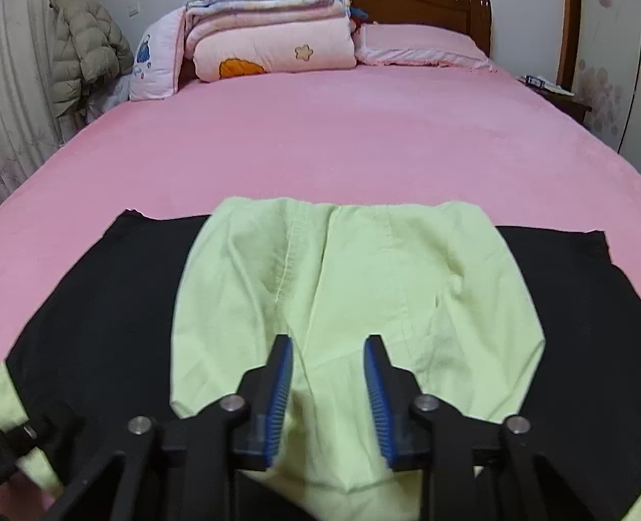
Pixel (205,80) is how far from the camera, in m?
1.024m
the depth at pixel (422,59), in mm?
1034mm
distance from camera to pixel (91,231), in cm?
34.0cm
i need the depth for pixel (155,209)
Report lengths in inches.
14.1in
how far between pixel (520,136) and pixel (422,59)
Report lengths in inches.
31.5in
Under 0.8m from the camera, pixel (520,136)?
yes
